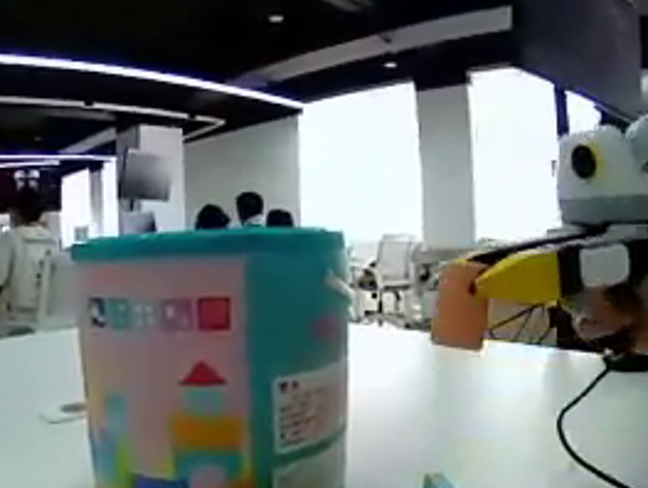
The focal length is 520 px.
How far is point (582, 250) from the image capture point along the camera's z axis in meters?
0.265

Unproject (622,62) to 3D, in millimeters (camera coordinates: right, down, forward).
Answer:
(781, -489, 1129)

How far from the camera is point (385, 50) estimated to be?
16.010 feet

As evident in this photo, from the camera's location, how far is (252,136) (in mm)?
6486

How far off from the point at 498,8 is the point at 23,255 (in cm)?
410.6

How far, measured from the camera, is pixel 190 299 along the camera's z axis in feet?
0.915

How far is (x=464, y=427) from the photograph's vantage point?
51.9cm

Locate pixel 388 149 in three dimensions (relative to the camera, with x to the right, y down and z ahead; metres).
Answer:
(0.716, -1.044, 5.634)

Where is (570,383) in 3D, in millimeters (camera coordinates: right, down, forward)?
(364, 184, 676)

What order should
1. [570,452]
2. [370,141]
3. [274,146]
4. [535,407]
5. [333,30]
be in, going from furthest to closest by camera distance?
[274,146]
[370,141]
[333,30]
[535,407]
[570,452]

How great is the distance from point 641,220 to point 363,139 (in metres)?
5.632

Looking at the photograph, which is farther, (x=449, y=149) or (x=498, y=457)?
(x=449, y=149)

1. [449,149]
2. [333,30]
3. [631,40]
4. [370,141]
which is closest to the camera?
[631,40]

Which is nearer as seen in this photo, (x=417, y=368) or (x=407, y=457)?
(x=407, y=457)

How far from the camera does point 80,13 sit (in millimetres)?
3548

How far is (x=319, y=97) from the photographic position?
6.092 meters

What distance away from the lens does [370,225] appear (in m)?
5.688

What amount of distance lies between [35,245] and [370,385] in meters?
2.537

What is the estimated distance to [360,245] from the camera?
214.50 inches

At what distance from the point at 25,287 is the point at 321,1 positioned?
3.174 meters

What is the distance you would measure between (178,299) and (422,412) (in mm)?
389

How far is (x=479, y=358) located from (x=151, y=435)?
663 mm

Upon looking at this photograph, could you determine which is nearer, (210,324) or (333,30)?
(210,324)
